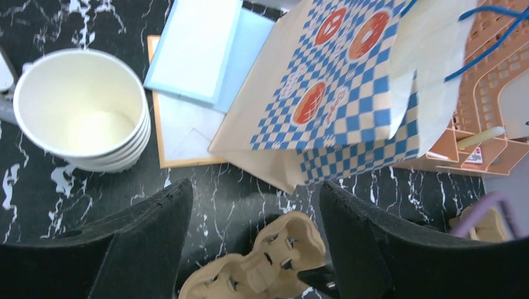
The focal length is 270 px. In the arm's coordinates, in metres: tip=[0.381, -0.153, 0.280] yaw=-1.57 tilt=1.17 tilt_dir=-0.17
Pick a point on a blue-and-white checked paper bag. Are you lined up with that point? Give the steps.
Blue-and-white checked paper bag: pixel (346, 99)
Going straight down, the gripper lands at: (189, 208)
Gap right in the image ≈ 0.084 m
Gap up in the image ≈ 0.074 m
Image right, in the arm's axes = (cos(yaw), sin(yaw)) = (cos(-1.57), sin(-1.57)) = (0.001, -1.000)
Image up, in the arm's axes = (-sin(yaw), cos(yaw)) = (1.000, 0.001)
Move = gap right × image right + gap up × image up = 0.084 × (0.001, -1.000) + 0.074 × (1.000, 0.001) = (0.074, -0.084) m
New position = tip + move = (0.381, -0.153) + (0.074, -0.084) = (0.455, -0.237) m
Distance to move = √(0.074² + (-0.084)²) = 0.112 m
Lined up (within 0.02 m)? 0.112 ≥ 0.02, so no
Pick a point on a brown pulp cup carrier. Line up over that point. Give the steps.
Brown pulp cup carrier: pixel (256, 275)
Going straight down, the gripper lands at: (189, 208)
Gap right in the image ≈ 0.086 m
Gap up in the image ≈ -0.087 m
Image right, in the arm's axes = (cos(yaw), sin(yaw)) = (cos(-1.57), sin(-1.57)) = (0.001, -1.000)
Image up, in the arm's axes = (-sin(yaw), cos(yaw)) = (1.000, 0.001)
Move = gap right × image right + gap up × image up = 0.086 × (0.001, -1.000) + (-0.087) × (1.000, 0.001) = (-0.087, -0.086) m
New position = tip + move = (0.381, -0.153) + (-0.087, -0.086) = (0.294, -0.239) m
Distance to move = √((-0.087)² + (-0.086)²) = 0.122 m
Lined up before the move (within 0.02 m)? 0.122 ≥ 0.02, so no
